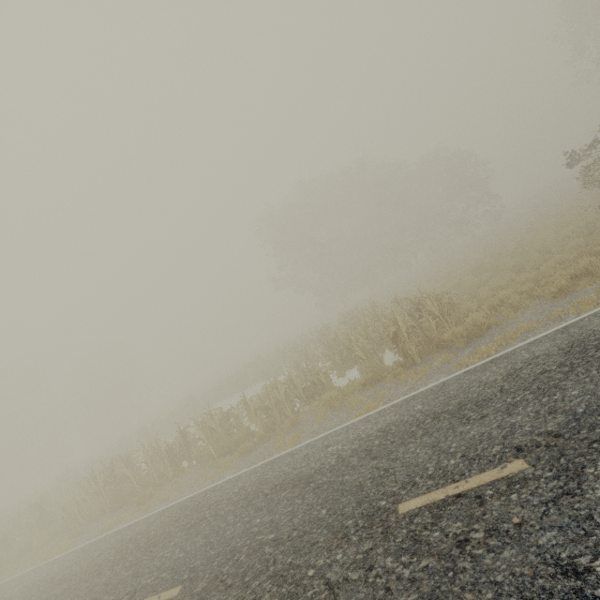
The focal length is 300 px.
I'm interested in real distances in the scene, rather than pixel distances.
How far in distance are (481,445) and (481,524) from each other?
135cm

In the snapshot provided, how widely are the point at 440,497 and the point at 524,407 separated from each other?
2084 millimetres

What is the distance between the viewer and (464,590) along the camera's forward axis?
9.51 feet

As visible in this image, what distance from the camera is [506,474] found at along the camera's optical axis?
150 inches

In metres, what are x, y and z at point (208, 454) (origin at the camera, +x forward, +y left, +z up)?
(12.12, 3.69, -6.23)

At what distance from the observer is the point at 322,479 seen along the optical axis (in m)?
5.97

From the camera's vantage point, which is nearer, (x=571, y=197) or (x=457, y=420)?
(x=457, y=420)

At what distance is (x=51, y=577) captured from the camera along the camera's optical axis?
8.92 metres

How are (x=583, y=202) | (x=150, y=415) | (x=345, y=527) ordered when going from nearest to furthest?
(x=345, y=527) → (x=583, y=202) → (x=150, y=415)

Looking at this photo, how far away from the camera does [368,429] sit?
693cm

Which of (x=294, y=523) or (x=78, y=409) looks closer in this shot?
(x=294, y=523)

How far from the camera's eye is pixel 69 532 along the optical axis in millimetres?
13258

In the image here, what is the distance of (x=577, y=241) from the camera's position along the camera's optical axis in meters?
11.6

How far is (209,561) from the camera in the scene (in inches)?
214

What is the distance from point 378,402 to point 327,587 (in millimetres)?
5004

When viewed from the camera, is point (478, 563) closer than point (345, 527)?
Yes

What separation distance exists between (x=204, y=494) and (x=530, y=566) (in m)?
8.22

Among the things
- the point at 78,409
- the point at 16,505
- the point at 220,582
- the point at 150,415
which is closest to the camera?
the point at 220,582

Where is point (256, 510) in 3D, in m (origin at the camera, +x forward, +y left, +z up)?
(6.20, 0.90, -4.35)

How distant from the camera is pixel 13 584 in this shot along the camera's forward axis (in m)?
10.2

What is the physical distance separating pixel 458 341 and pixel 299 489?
6.55m
